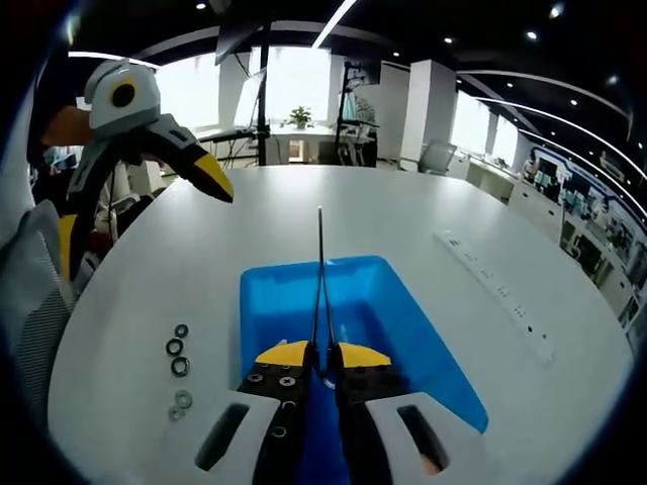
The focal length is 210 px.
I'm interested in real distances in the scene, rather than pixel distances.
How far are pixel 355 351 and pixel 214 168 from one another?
0.165 meters

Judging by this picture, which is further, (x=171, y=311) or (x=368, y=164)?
(x=368, y=164)

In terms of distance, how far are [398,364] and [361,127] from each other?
2250 millimetres

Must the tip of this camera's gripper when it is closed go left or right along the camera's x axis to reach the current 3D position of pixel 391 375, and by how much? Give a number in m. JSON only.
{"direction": "right", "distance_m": 0.023}

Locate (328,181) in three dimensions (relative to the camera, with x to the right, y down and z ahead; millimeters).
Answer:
(8, -170, 532)

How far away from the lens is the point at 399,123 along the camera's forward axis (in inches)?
147.53

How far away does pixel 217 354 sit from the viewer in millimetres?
144

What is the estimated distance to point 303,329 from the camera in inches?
6.90

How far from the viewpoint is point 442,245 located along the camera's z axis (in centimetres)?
31.4

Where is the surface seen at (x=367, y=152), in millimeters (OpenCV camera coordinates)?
(466, -1041, 2139)

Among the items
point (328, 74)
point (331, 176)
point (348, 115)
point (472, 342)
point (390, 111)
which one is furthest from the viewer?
point (390, 111)

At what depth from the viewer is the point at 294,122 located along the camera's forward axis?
8.714 feet

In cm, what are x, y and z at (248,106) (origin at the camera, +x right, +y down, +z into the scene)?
(-29.3, -53.9, 65.1)

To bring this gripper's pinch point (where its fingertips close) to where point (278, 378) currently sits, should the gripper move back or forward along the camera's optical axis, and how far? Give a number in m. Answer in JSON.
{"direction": "back", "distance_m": 0.056}

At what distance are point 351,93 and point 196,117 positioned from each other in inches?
134.72

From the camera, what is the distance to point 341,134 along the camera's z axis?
6.391ft

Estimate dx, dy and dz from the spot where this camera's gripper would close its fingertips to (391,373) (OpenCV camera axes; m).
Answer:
(0.023, -0.010, -0.052)

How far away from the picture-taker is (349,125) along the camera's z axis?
1.990 metres

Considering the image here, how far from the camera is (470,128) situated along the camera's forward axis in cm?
353.1

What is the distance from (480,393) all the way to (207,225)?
41.3 cm

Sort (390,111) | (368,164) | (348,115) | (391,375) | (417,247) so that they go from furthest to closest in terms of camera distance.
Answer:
(390,111) → (368,164) → (348,115) → (417,247) → (391,375)

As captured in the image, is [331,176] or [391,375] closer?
[391,375]

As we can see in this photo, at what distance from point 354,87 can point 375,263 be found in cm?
190.9

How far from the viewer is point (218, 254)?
9.95 inches

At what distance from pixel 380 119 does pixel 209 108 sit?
3.415 meters

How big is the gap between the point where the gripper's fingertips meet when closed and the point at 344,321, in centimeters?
6.1
